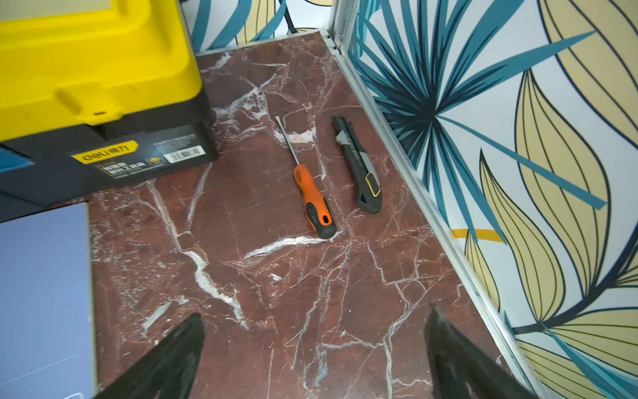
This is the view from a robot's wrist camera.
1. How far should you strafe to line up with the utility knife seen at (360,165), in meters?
right by 0.065 metres
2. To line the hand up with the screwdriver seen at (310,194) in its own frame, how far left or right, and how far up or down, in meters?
left by 0.007 metres, down by 0.041 metres
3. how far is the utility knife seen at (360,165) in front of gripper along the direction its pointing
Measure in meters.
0.250 metres
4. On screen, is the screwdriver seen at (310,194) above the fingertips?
yes
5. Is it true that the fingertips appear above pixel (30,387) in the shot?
yes
